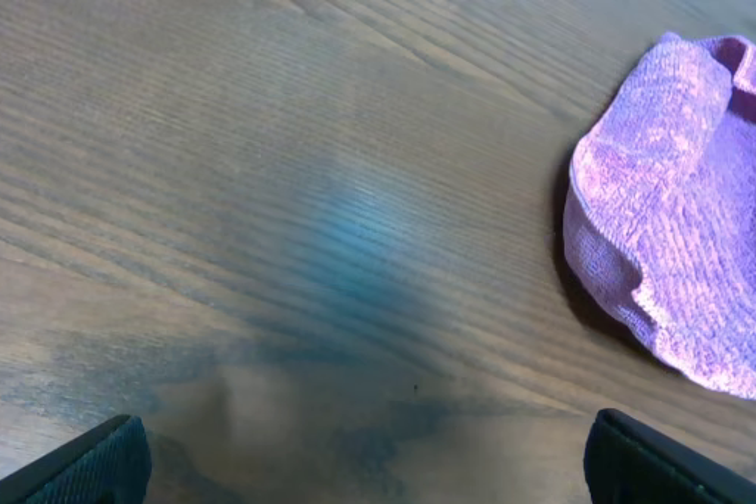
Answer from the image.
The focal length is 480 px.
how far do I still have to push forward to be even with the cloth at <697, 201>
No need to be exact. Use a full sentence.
The forward distance from the fingertips along the gripper's axis to the cloth at <697, 201> is 21 cm.
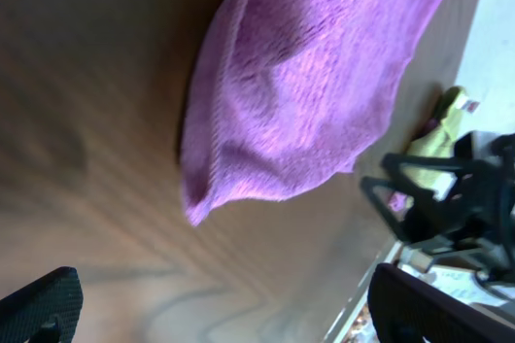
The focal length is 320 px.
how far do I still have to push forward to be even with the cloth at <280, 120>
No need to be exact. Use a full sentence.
The forward distance from the fingertips along the gripper's axis to the cloth at <280, 120> is 13 cm.
